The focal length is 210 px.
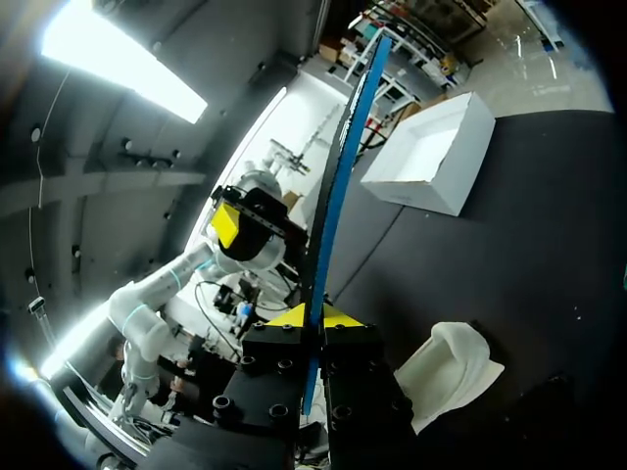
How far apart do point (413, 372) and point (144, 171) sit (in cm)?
336.4

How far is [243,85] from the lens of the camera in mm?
3826

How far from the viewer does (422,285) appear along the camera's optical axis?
1.101ft

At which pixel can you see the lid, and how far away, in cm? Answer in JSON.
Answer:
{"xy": [431, 151], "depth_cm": 53.3}

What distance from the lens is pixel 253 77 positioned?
394.1 cm

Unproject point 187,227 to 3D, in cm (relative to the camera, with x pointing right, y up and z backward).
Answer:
(-330.6, 8.3, -466.5)

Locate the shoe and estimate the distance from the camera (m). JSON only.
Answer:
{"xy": [453, 367], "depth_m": 0.156}

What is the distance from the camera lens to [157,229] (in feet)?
13.00

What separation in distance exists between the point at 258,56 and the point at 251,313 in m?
5.05

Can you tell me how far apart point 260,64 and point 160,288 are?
5.41m

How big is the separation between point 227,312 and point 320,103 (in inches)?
215.15

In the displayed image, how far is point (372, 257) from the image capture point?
553 millimetres

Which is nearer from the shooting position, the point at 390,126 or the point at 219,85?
the point at 219,85

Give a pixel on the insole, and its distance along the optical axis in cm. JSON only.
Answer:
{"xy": [338, 187], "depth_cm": 7.8}

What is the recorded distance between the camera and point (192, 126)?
3.19m

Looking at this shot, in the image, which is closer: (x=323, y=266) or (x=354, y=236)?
(x=323, y=266)

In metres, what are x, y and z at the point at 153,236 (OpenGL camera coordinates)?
(-3.896, -0.135, -3.890)

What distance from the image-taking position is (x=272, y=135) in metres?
4.49

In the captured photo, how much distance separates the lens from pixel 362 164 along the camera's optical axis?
3.989ft

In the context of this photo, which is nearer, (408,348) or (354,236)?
(408,348)
